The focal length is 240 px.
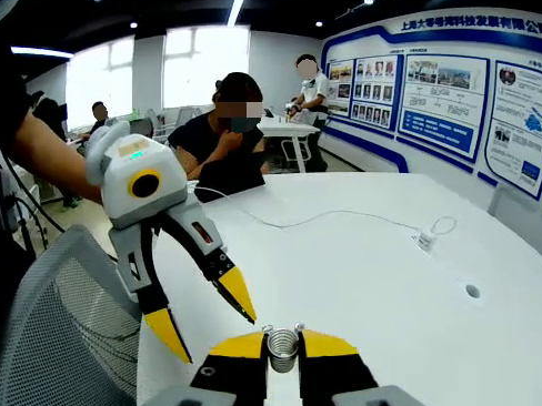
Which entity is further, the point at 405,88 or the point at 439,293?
the point at 405,88

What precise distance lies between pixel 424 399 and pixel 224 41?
197.74 inches

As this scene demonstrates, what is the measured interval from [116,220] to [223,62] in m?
4.687

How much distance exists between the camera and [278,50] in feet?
13.076

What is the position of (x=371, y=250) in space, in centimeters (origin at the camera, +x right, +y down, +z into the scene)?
(21.3, 9.8, 45.8)

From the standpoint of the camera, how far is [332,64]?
3.793 metres

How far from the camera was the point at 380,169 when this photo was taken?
304.4 cm

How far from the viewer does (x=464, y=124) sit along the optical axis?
1.578 m

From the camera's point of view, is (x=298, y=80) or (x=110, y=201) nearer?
(x=110, y=201)

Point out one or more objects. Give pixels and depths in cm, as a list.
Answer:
- spring [282,349]: 10.2 cm

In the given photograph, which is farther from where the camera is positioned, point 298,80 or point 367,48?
point 298,80

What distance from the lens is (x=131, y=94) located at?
363.9cm

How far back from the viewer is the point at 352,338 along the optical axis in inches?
10.55

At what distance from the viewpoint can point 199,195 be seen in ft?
2.097

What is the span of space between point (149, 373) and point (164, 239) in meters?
0.310

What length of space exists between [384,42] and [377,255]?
10.864 ft

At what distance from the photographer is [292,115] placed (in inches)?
103.60

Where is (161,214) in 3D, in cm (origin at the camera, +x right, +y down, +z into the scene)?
(-10.0, 0.9, 19.8)
